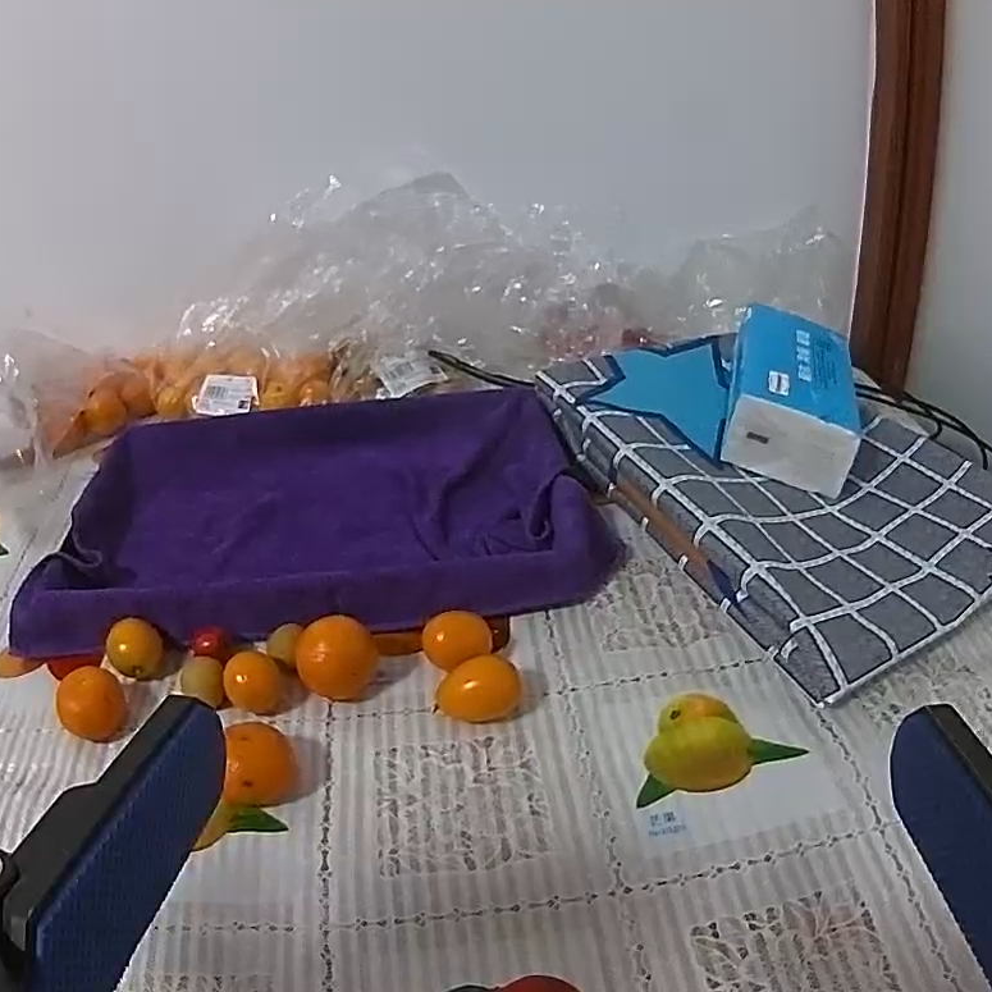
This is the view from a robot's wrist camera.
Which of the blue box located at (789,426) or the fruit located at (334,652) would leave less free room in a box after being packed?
The blue box

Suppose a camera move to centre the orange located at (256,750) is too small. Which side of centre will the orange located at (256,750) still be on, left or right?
Left

